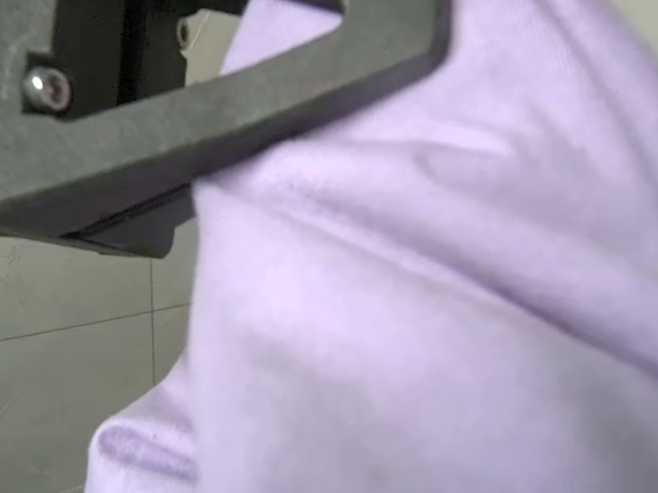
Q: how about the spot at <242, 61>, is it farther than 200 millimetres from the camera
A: No
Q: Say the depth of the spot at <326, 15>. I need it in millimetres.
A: Approximately 92 millimetres.
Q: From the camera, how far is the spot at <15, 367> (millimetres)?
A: Roughly 625 millimetres from the viewpoint.
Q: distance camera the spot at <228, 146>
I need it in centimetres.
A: Estimated at 8.8 centimetres.
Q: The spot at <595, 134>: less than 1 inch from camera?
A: No
